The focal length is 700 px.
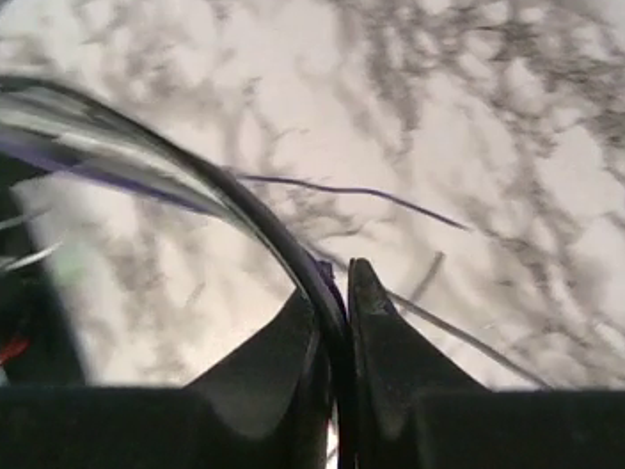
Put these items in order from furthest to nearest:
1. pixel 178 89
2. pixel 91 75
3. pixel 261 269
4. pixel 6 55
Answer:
pixel 6 55 → pixel 91 75 → pixel 178 89 → pixel 261 269

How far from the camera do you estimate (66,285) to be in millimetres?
582

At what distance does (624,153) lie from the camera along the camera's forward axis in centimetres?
39.4

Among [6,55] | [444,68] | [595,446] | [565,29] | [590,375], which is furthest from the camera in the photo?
[6,55]

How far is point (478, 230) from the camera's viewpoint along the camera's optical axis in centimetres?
42.8

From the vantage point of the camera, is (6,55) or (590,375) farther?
(6,55)

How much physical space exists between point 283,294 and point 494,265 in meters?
0.147

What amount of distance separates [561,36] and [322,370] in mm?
388

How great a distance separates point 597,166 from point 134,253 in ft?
1.140

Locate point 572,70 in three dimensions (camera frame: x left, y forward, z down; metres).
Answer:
(-0.160, 0.415, -0.101)

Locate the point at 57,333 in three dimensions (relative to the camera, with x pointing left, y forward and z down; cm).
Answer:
(19.9, 56.4, 7.7)

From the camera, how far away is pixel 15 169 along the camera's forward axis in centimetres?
16.7

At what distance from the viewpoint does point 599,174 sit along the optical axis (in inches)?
15.70

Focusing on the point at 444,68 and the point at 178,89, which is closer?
the point at 444,68

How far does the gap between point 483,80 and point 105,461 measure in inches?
17.27

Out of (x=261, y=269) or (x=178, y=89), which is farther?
(x=178, y=89)

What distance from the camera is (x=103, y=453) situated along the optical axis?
3.3 cm

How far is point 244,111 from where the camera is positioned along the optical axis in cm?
52.5

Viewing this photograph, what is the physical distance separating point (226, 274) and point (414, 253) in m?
0.144

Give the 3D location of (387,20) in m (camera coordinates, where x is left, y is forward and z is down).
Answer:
(-0.053, 0.480, -0.150)

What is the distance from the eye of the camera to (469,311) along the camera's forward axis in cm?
42.3

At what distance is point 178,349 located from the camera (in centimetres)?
52.0

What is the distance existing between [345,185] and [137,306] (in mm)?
191
